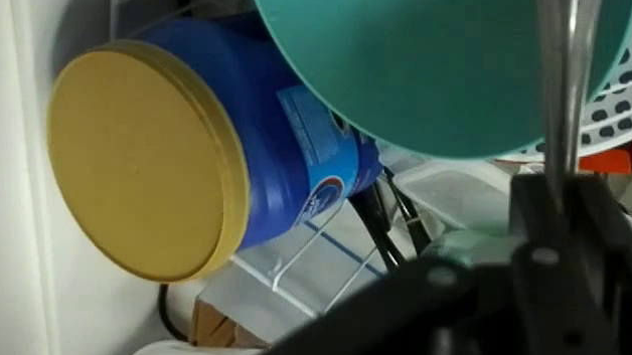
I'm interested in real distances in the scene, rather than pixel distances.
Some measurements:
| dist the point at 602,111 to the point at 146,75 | 250 mm |
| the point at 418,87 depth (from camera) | 344 mm |
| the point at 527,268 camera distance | 120 mm |
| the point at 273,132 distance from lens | 462 mm |
